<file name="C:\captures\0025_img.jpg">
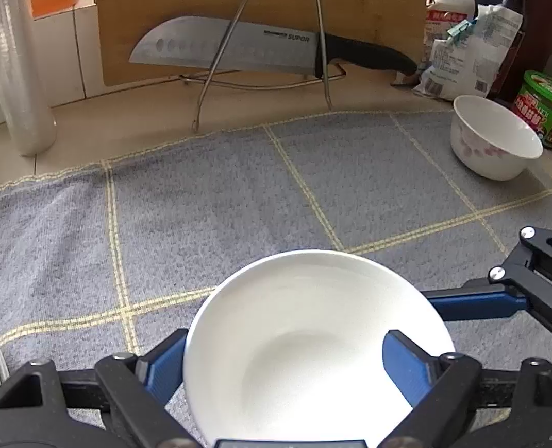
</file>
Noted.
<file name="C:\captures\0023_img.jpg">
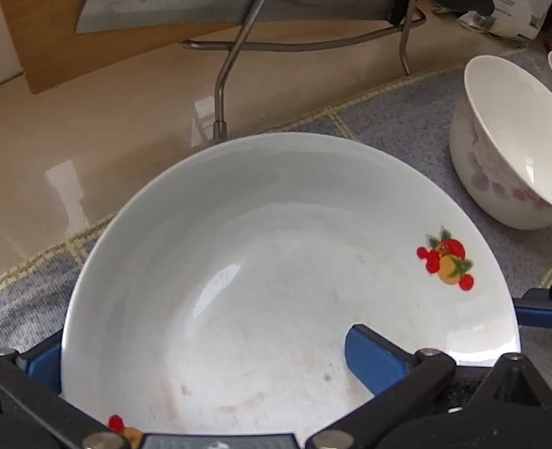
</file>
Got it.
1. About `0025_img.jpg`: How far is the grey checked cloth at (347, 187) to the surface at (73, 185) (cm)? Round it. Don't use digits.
Twenty-three centimetres.
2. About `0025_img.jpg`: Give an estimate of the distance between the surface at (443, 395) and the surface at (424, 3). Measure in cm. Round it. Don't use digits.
Forty-five centimetres.
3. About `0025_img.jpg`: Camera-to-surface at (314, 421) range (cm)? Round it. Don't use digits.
Fourteen centimetres.
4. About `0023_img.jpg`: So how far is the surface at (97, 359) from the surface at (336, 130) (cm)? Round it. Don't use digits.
Seventeen centimetres.
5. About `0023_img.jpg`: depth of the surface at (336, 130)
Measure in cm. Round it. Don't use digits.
Twenty-two centimetres.
